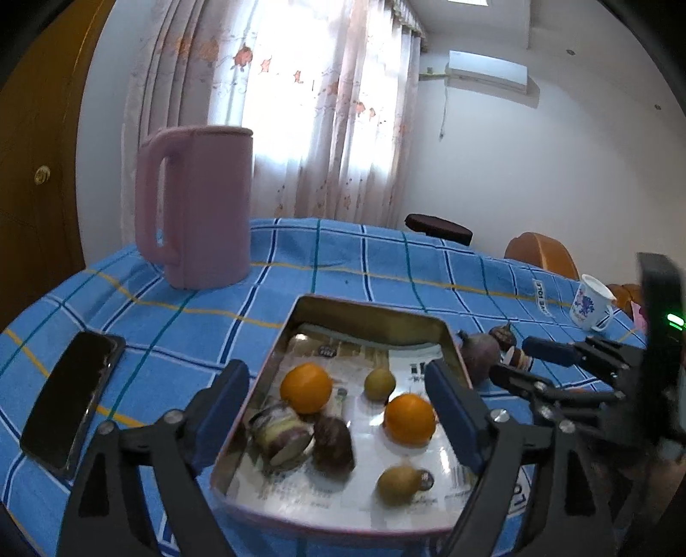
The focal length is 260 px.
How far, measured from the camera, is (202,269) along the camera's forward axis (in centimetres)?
30.9

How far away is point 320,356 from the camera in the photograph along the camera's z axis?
0.24m

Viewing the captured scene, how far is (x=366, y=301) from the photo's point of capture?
0.35m

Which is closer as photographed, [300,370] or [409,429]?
[409,429]

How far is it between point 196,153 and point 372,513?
14.58 inches

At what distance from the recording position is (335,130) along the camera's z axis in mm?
1265

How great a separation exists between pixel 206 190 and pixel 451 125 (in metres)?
2.66

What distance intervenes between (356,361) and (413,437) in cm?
10.0

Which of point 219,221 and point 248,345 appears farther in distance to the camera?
point 219,221

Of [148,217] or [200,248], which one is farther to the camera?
[200,248]

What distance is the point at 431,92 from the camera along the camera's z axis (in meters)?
1.94

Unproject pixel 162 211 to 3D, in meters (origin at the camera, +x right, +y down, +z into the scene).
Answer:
(-0.223, -0.106, 0.273)

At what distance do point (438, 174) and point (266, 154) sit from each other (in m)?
1.90

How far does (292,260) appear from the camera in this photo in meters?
0.42

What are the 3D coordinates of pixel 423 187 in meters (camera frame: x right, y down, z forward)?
(0.895, -1.075, 2.398)

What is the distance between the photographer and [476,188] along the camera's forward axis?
212.7cm

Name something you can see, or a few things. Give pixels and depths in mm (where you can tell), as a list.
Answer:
- white printed mug [592, 306]
- metal tray [369, 311]: 253 mm
- pink kettle [197, 206]: 274 mm
- round purple fruit [478, 358]: 214 mm
- black phone [69, 399]

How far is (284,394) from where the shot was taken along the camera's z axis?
171 mm
